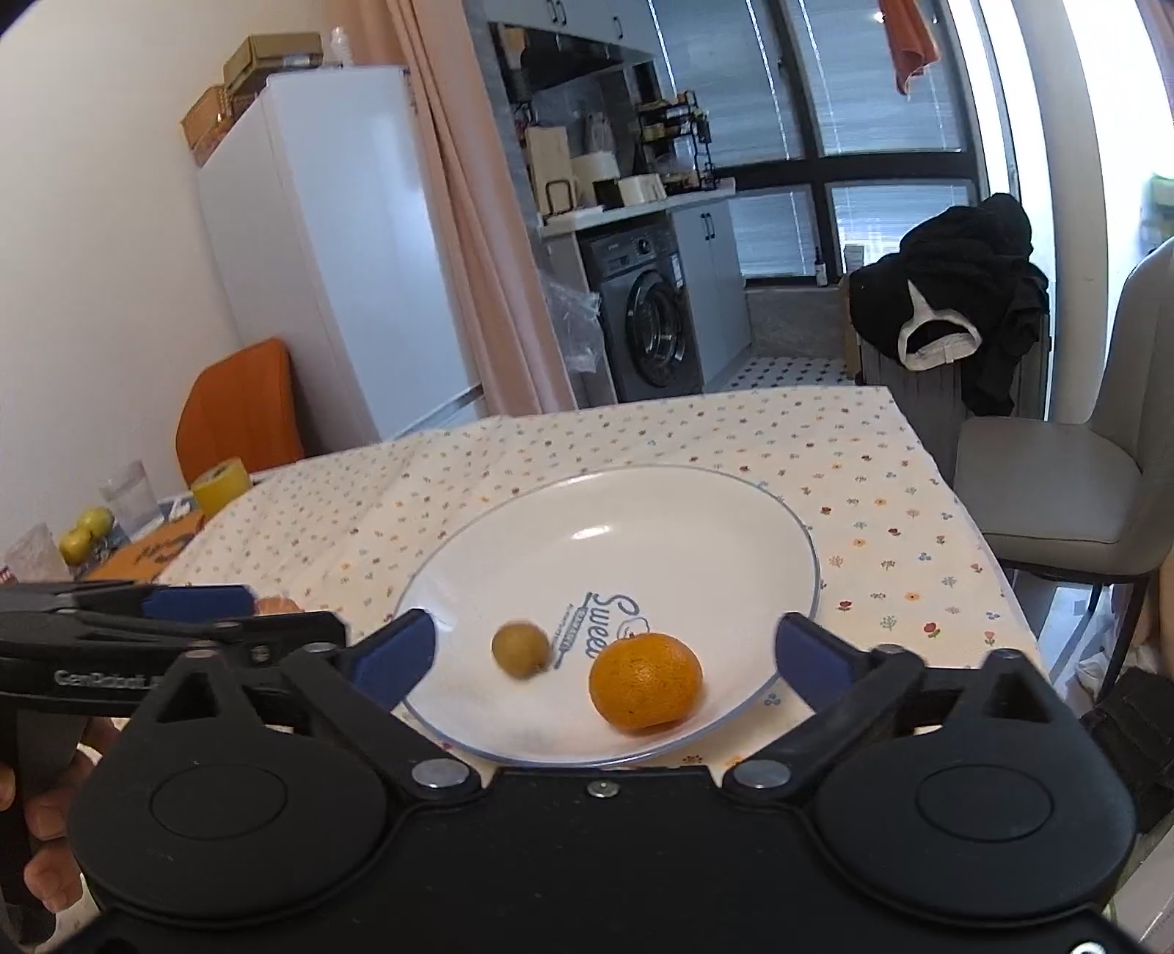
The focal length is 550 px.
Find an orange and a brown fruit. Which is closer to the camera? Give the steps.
Orange: at (646, 680), depth ≈ 19.3 cm
Brown fruit: at (519, 647), depth ≈ 23.8 cm
Compare the depths: 19.3 < 23.8
Answer: orange
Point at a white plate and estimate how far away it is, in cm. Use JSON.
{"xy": [690, 555], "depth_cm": 28.9}
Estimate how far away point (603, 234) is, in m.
1.623
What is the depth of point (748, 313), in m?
2.632
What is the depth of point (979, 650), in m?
0.188
